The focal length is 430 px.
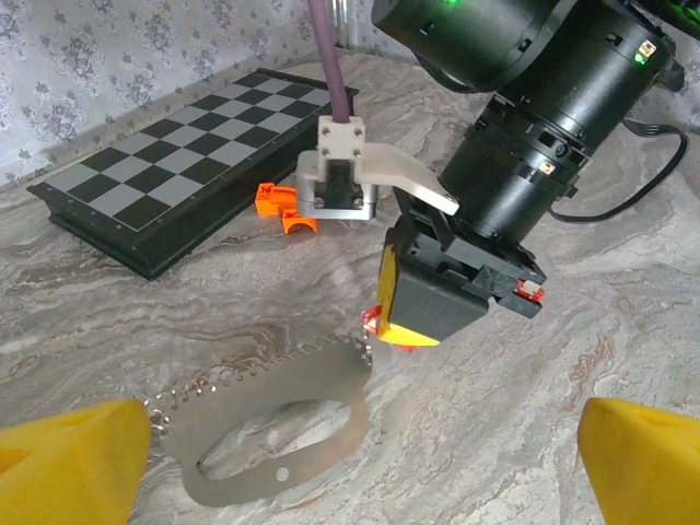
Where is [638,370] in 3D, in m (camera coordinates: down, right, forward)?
(0.076, 0.202, 0.304)

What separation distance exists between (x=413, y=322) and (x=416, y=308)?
1.0cm

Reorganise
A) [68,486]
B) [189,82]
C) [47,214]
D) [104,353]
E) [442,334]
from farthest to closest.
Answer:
[189,82]
[47,214]
[104,353]
[442,334]
[68,486]

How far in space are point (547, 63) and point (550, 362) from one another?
214mm

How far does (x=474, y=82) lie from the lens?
0.597 feet

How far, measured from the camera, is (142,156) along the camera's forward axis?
47.0cm

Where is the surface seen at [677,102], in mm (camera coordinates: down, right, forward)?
(-223, 446, 587)

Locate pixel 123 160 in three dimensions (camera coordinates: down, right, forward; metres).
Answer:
(-0.113, -0.256, 0.468)

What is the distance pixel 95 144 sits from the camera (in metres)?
0.602

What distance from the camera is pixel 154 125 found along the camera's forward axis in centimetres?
52.3

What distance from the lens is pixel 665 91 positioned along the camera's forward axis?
1.937 ft

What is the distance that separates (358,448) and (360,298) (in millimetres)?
128

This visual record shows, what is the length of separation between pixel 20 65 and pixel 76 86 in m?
0.061

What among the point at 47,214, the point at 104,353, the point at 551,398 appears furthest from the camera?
the point at 47,214

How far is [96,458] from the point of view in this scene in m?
0.078

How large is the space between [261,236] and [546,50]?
1.011 ft

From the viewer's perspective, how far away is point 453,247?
18.9cm

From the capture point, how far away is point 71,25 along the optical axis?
52.6cm

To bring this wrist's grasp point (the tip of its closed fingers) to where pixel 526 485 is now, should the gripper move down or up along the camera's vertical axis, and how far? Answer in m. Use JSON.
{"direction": "down", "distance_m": 0.098}

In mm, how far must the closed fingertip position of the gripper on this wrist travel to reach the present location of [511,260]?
133

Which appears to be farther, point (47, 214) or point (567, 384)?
point (47, 214)

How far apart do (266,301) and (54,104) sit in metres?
0.429

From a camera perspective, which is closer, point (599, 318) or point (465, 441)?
point (465, 441)

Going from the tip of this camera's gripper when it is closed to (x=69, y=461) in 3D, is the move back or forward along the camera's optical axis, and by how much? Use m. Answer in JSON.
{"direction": "back", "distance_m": 0.022}

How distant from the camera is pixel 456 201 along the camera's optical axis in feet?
0.694

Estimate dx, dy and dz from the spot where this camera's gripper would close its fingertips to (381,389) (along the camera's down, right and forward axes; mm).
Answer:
(55, 17, 211)

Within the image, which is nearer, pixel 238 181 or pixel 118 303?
pixel 118 303
